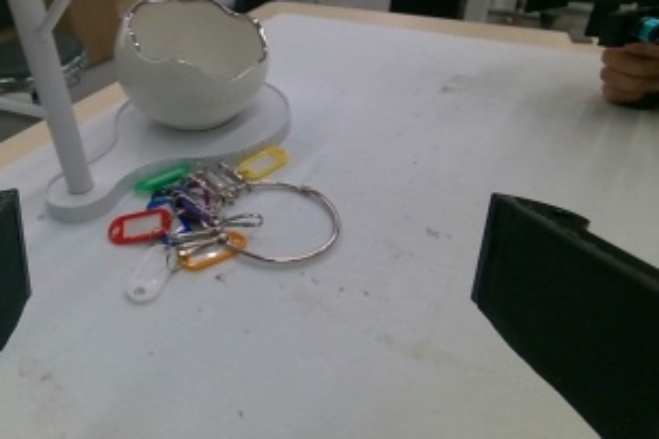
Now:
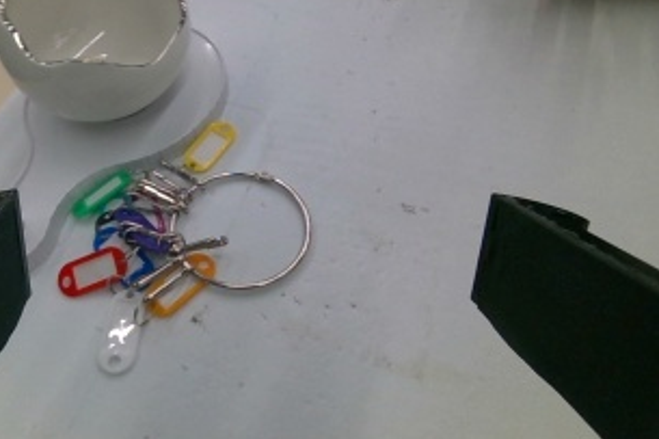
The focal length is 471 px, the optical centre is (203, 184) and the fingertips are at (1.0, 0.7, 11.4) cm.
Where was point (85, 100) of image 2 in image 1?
[170, 101]
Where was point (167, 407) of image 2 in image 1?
[176, 335]
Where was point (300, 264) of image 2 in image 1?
[323, 253]
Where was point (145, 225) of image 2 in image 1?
[194, 201]
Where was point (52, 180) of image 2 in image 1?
[125, 161]
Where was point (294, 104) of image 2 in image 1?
[344, 147]
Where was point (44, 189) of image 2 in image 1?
[116, 165]
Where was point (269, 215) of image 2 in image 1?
[303, 217]
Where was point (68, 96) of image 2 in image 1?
[158, 95]
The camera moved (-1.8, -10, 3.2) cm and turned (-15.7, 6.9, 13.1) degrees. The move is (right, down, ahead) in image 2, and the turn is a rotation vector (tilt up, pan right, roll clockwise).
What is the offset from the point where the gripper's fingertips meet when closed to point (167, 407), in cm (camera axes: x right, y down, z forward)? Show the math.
Match in image 1: (176, 335)
Lens distortion: small
Corrected for the turn = (176, 335) rotated by (15.7, -6.9, -13.1) degrees = (141, 211)
Parallax in y = 211 − 407 = -196 px
Pixels from centre = 211 − 184 = 27 px
Depth = (focal length × move down − pixels from centre × move ahead) ÷ parallax = (471 × (-10) − 27 × 3.2) ÷ (-196) = (-4710 − 86.4) ÷ (-196) = -4796.4 ÷ (-196) = 24.5 cm
Right of the camera = (x − centre x) × depth ÷ focal length = (167 − 203) × 24.5 ÷ 471 = -1.9 cm
Down from the camera = (y − centre y) × depth ÷ focal length = (407 − 184) × 24.5 ÷ 471 = 11.6 cm
From the fingertips = (right, down, depth) − fingertips = (-1.9, 11.6, 24.5) − (1.0, 0.7, 11.4) = (-2.9, 10.9, 13.1) cm
Would the fingertips close on that exact spot? no
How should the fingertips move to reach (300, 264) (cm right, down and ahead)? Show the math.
Match in image 1: (323, 253)
Lens distortion: small
Corrected for the turn = (323, 253) rotated by (15.7, -6.9, -13.1) degrees = (262, 102)
Parallax in y = 102 − 264 = -162 px
Pixels from centre = 102 − 184 = -82 px
Depth = (focal length × move down − pixels from centre × move ahead) ÷ parallax = (471 × (-10) − (-82) × 3.2) ÷ (-162) = (-4710 − (-262.4)) ÷ (-162) = -4447.6 ÷ (-162) = 27.5 cm
Right of the camera = (x − centre x) × depth ÷ focal length = (300 − 203) × 27.5 ÷ 471 = 5.7 cm
Down from the camera = (y − centre y) × depth ÷ focal length = (264 − 184) × 27.5 ÷ 471 = 4.7 cm
From the fingertips = (right, down, depth) − fingertips = (5.7, 4.7, 27.5) − (1.0, 0.7, 11.4) = (4.7, 4.0, 16.1) cm
Would the fingertips close on that exact spot? no
